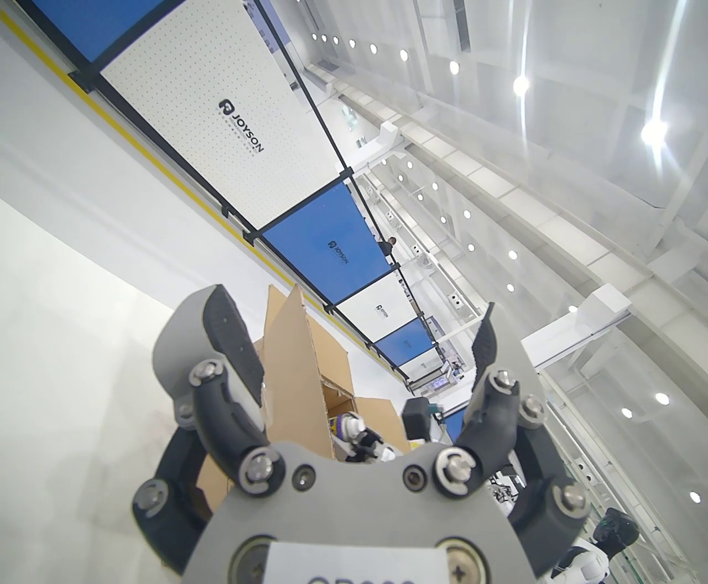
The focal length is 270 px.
I'd like to know which is nearer the camera: the point at [589, 249] or the point at [375, 439].
Answer:
point at [375, 439]
Kindly provide the distance between the point at [589, 249] and the point at [456, 83]. I need it in feet.
Answer:
21.0
Estimate the camera's range to the point at [310, 231]. I need it in feet.
Answer:
9.0
Say how much deeper the point at [456, 83] sits than the point at [619, 373]. I need it in feet.
Answer:
3.4
Checking: how far is the point at [560, 301] from my camera right now? I need it in feet.
Answer:
25.4
Distance of the point at [628, 355] from the lens? I need it in feet.
Answer:
22.0
